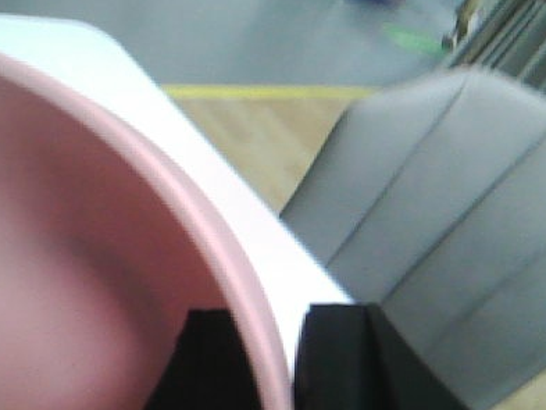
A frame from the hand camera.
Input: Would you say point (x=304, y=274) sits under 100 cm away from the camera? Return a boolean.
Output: true
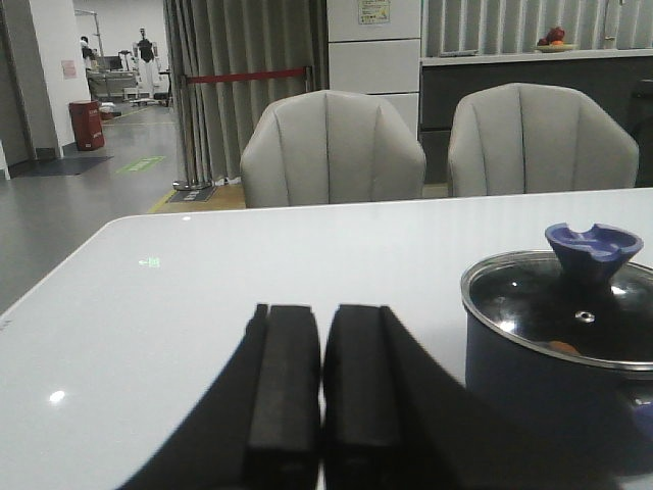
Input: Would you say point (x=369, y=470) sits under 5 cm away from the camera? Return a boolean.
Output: false
